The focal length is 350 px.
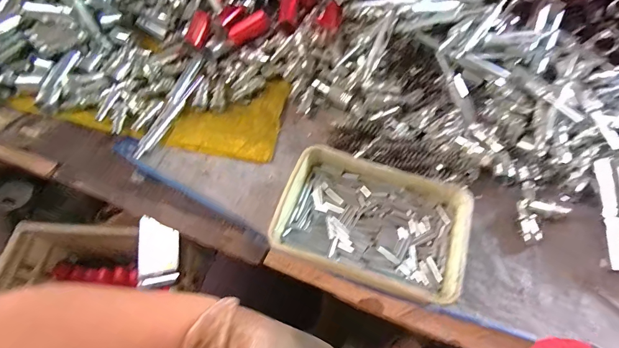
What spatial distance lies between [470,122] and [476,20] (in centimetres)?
13.9

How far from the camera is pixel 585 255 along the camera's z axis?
1.338ft

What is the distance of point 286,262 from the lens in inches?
15.79

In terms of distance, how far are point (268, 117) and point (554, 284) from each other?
1.325 ft

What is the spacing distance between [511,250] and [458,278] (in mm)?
105

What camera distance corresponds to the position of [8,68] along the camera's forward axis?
20.57 inches

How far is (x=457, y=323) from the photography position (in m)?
0.374

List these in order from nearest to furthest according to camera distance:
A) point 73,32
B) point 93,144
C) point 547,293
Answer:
point 547,293, point 93,144, point 73,32

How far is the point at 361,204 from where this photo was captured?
43.0cm

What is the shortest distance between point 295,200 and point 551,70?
41.5cm

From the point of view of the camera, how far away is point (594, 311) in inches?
14.93

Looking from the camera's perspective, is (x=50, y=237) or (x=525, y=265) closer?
(x=525, y=265)

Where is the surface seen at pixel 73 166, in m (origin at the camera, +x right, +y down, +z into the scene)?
(-0.310, -0.010, 0.467)

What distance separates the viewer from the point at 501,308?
14.76 inches

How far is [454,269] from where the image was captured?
1.183 feet

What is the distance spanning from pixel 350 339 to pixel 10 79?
2.768 ft

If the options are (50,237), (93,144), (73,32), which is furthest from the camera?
(50,237)

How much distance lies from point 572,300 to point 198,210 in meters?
0.432

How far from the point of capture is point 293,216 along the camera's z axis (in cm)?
41.3

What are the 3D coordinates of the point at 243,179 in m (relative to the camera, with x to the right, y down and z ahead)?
(-0.084, 0.007, 0.453)

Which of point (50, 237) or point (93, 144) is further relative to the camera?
point (50, 237)

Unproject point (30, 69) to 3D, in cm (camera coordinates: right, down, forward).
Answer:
(-40.9, -15.4, 52.1)

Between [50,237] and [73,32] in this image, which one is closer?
[73,32]
